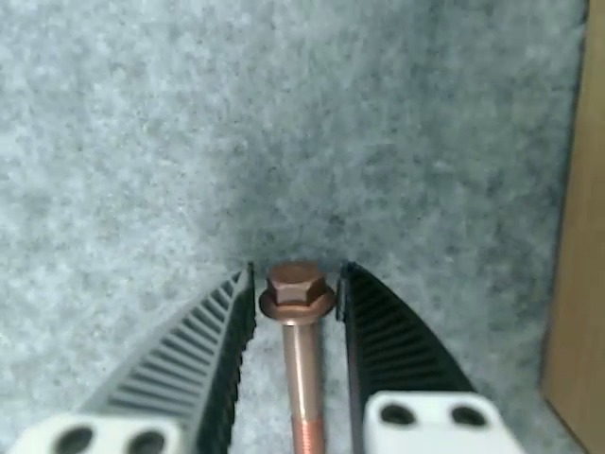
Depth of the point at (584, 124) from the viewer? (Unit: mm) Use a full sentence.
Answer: The point at (584, 124) lies at roughly 107 mm from the camera.
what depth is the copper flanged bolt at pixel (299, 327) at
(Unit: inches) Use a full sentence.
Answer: Seen from the camera, the copper flanged bolt at pixel (299, 327) lies at a depth of 4.6 in.
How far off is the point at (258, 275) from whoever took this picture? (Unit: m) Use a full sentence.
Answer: In camera coordinates, the point at (258, 275) has a depth of 0.126 m.
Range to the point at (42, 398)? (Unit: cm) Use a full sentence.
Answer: Looking through the camera, the point at (42, 398) is about 13.8 cm away.
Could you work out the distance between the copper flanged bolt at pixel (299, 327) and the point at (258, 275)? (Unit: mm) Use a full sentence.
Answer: Between the copper flanged bolt at pixel (299, 327) and the point at (258, 275), the distance is 20 mm.
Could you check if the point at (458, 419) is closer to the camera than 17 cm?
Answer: Yes.
